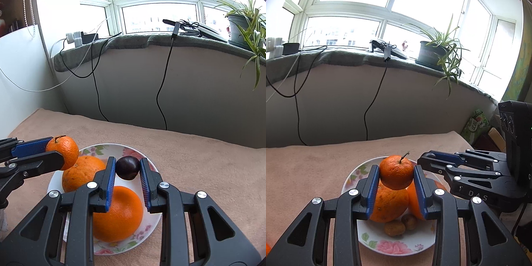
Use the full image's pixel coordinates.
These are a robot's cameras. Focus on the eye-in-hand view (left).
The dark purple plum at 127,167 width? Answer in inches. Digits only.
0.9
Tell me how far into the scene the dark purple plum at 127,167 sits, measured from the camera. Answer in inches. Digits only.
4.2
